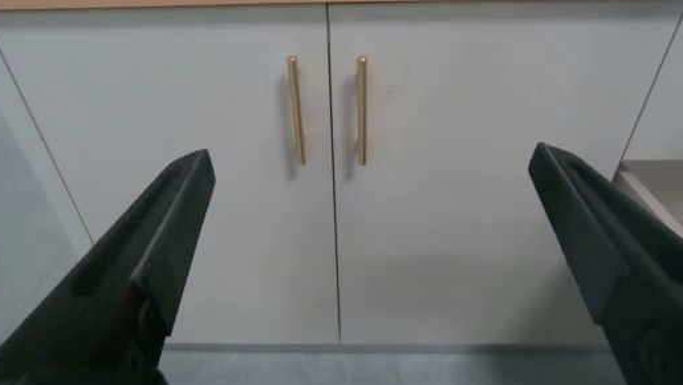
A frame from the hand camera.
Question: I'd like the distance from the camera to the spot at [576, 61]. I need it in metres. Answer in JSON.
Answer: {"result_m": 0.48}

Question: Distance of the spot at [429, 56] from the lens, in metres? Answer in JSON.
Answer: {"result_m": 0.48}

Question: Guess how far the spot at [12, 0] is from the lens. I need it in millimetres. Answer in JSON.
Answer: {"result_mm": 447}

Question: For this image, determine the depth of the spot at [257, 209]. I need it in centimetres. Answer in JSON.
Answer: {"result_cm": 63}

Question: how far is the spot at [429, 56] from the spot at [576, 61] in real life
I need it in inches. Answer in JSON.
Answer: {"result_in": 7}

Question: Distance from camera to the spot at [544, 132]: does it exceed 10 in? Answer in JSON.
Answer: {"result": true}

